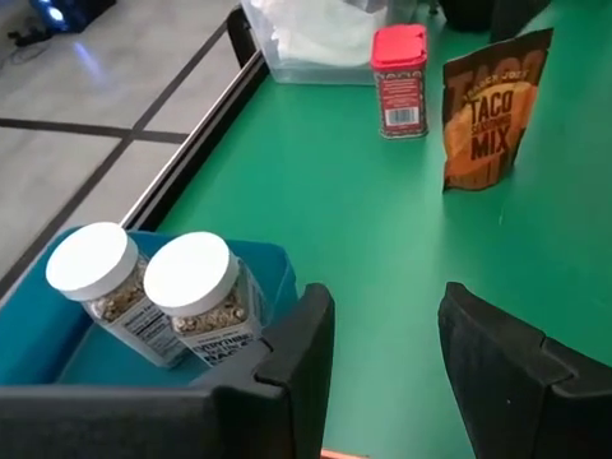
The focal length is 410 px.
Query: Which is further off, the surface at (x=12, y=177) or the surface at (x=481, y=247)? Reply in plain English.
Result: The more distant is the surface at (x=12, y=177).
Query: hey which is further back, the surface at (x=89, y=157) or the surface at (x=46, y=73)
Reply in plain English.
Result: The surface at (x=46, y=73), I'd say.
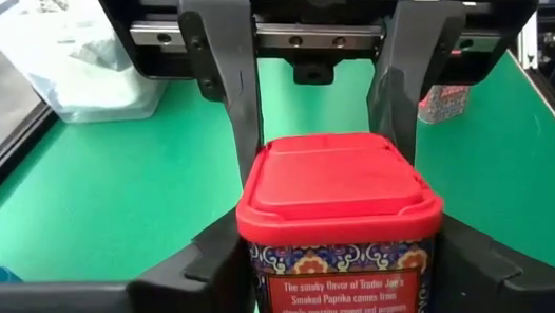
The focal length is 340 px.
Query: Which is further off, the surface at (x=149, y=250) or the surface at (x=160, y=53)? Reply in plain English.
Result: The more distant is the surface at (x=149, y=250).
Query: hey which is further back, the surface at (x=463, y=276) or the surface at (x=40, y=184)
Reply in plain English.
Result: The surface at (x=40, y=184), I'd say.
